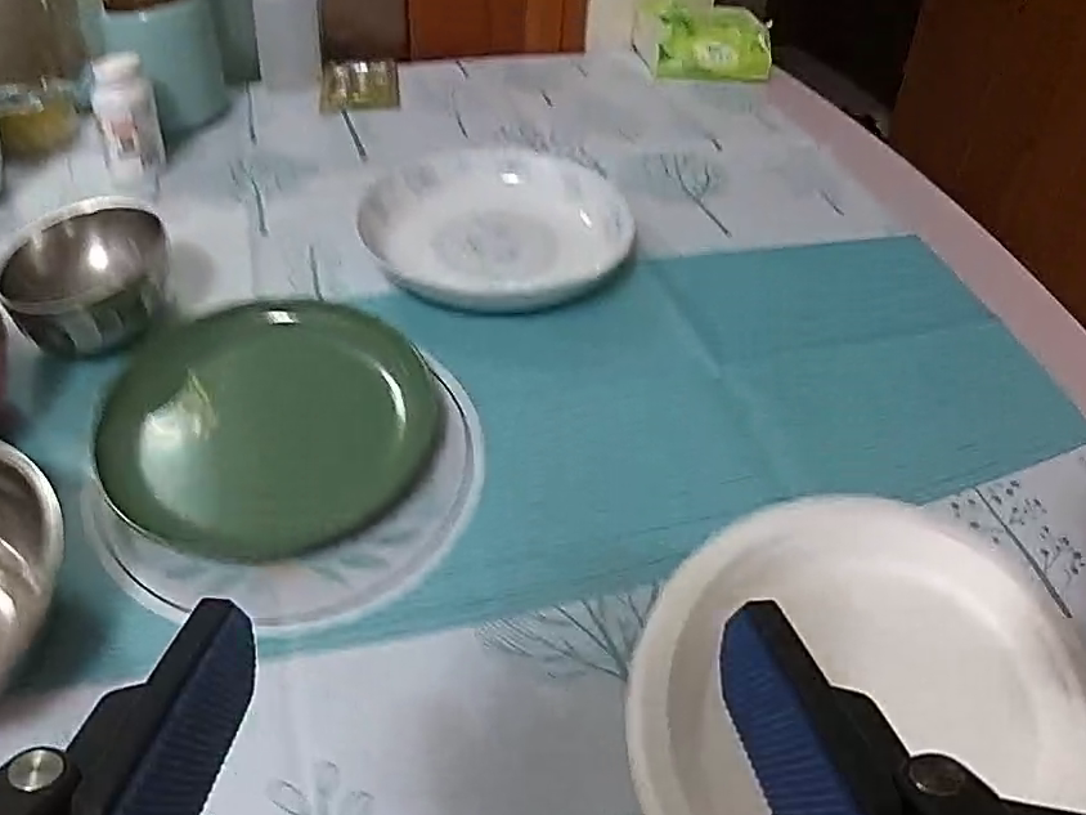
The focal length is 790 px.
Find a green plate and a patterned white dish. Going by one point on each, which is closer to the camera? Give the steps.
Green plate: at (259, 434), depth ≈ 39.0 cm
Patterned white dish: at (501, 231), depth ≈ 52.5 cm
Compare the depths: 39.0 < 52.5
Closer: green plate
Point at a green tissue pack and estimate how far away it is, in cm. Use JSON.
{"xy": [723, 44], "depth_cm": 74.1}
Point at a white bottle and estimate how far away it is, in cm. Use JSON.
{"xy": [287, 4], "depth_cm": 65.1}
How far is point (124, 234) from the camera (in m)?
0.449
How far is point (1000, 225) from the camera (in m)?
1.739
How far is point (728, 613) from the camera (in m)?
0.314
